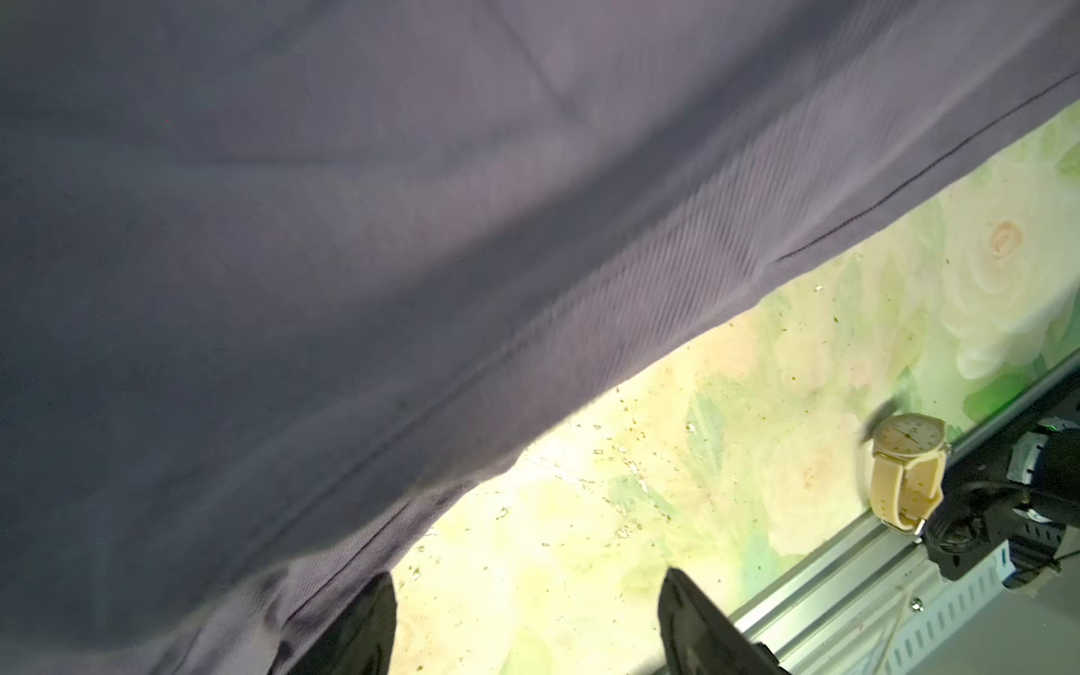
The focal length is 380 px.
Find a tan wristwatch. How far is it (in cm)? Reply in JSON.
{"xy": [909, 437], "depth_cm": 23.7}
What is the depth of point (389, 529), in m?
0.176
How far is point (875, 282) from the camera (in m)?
0.234
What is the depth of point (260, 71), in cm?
13.7
